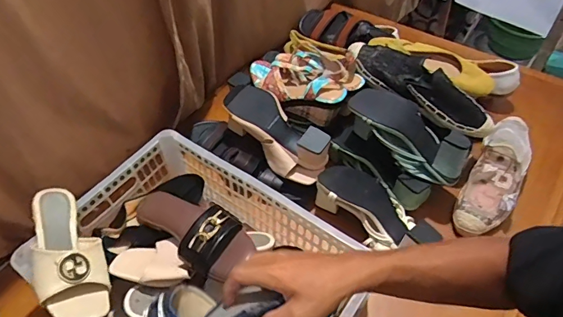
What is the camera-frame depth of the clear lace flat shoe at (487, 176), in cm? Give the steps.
Edges: (520, 117), (467, 235)
Physical size parallel to the image plane ≈ 24.0 cm
Size in the image = √((520 - 467)² + (235 - 117)²) = 129 px
Focal length ≈ 400 px
Depth = focal length × physical size / size in the image = 400 × 24.0 / 129 = 74.4 cm
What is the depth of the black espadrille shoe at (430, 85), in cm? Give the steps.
Edges: (352, 44), (492, 129)
Physical size parallel to the image plane ≈ 31.7 cm
Size in the image = √((492 - 352)² + (129 - 44)²) = 164 px
Depth = focal length × physical size / size in the image = 400 × 31.7 / 164 = 77.3 cm
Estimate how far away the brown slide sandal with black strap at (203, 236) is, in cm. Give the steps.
Edges: (148, 193), (232, 269)
Physical size parallel to the image plane ≈ 17.6 cm
Size in the image = √((232 - 148)² + (269 - 193)²) = 113 px
Depth = focal length × physical size / size in the image = 400 × 17.6 / 113 = 62.3 cm
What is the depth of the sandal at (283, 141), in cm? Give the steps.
Edges: (225, 97), (323, 170)
Physical size parallel to the image plane ≈ 23.4 cm
Size in the image = √((323 - 225)² + (170 - 97)²) = 122 px
Depth = focal length × physical size / size in the image = 400 × 23.4 / 122 = 76.7 cm
